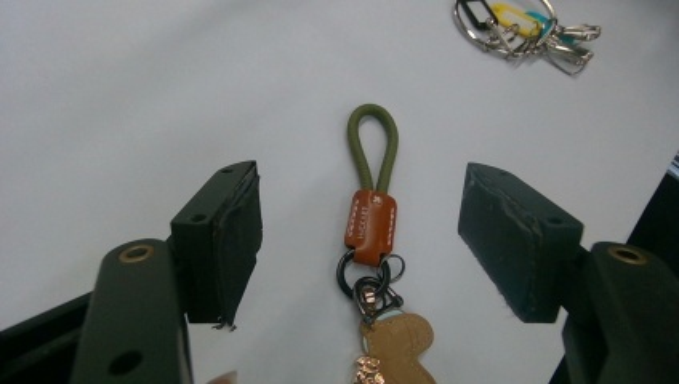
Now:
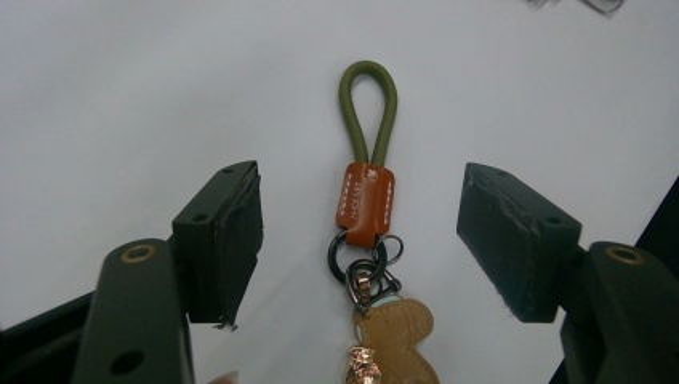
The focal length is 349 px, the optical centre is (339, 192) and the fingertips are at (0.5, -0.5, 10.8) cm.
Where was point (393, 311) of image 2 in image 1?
[396, 324]
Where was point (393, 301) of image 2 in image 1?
[396, 315]
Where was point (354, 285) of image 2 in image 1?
[361, 299]
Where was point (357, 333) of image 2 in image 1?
[364, 344]
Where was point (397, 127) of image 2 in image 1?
[399, 160]
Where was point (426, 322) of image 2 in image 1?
[427, 335]
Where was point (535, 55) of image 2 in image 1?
[516, 105]
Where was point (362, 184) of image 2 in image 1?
[368, 209]
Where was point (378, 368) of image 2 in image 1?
[383, 378]
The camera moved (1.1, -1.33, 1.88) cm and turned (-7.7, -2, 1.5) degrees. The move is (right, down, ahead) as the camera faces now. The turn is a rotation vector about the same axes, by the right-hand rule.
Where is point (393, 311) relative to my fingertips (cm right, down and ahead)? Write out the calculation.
In image 1: (396, 324)
Lens distortion: small
Without the rotation = (396, 324) rotated by (7.7, 2, -1.5) degrees = (409, 272)
Parallax in y = 272 − 311 = -39 px
Pixels from centre = 272 − 192 = 80 px
Depth = (focal length × move down − pixels from centre × move ahead) ÷ parallax = (349 × (-1.33) − 80 × 1.88) ÷ (-39) = (-464.17 − 150.4) ÷ (-39) = -614.57 ÷ (-39) = 15.8 cm
Right of the camera = (x − centre x) × depth ÷ focal length = (393 − 339) × 15.8 ÷ 349 = 2.4 cm
Down from the camera = (y − centre y) × depth ÷ focal length = (311 − 192) × 15.8 ÷ 349 = 5.4 cm
From the fingertips = (right, down, depth) − fingertips = (2.4, 5.4, 15.8) − (0.5, -0.5, 10.8) = (1.9, 5.9, 5.0) cm
Would closing now pinch that exact spot? no
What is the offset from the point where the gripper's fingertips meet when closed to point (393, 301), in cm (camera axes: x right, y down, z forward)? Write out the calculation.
In image 1: (396, 315)
Lens distortion: small
Without the rotation = (396, 315) rotated by (7.7, 2, -1.5) degrees = (409, 263)
Parallax in y = 263 − 301 = -38 px
Pixels from centre = 263 − 192 = 71 px
Depth = (focal length × move down − pixels from centre × move ahead) ÷ parallax = (349 × (-1.33) − 71 × 1.88) ÷ (-38) = (-464.17 − 133.48) ÷ (-38) = -597.65 ÷ (-38) = 15.7 cm
Right of the camera = (x − centre x) × depth ÷ focal length = (393 − 339) × 15.7 ÷ 349 = 2.4 cm
Down from the camera = (y − centre y) × depth ÷ focal length = (301 − 192) × 15.7 ÷ 349 = 4.9 cm
From the fingertips = (right, down, depth) − fingertips = (2.4, 4.9, 15.7) − (0.5, -0.5, 10.8) = (1.9, 5.4, 4.9) cm
Would closing now pinch that exact spot? no
